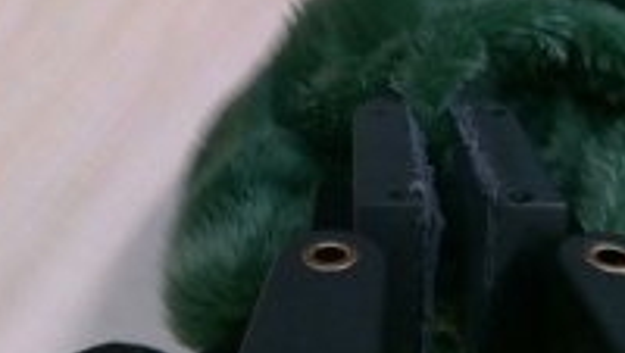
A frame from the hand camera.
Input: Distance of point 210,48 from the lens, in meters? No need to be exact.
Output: It's roughly 0.24 meters from the lens.
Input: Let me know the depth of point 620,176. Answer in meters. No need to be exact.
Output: Roughly 0.09 meters.
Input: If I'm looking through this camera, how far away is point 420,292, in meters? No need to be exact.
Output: About 0.08 meters.
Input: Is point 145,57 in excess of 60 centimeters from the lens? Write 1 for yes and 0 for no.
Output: 0
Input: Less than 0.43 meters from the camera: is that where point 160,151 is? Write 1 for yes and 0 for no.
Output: 1
